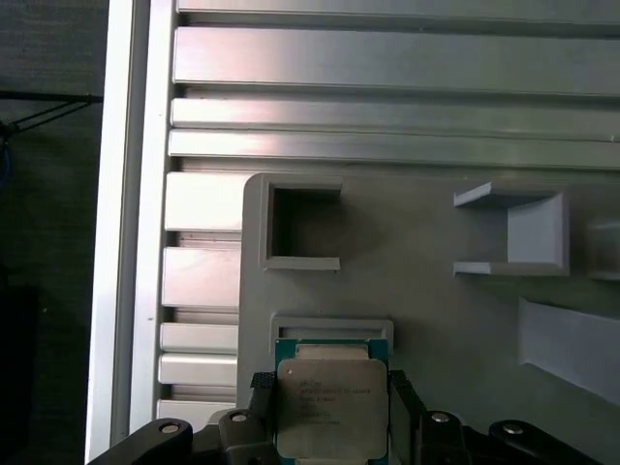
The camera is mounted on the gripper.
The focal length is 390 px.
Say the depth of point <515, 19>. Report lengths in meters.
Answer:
0.207 m
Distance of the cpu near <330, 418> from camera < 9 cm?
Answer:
no
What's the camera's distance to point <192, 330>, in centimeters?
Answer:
20.1 cm
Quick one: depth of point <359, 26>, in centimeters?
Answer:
21.0 cm
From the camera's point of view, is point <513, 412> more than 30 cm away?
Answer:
no
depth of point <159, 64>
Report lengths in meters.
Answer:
0.207 m
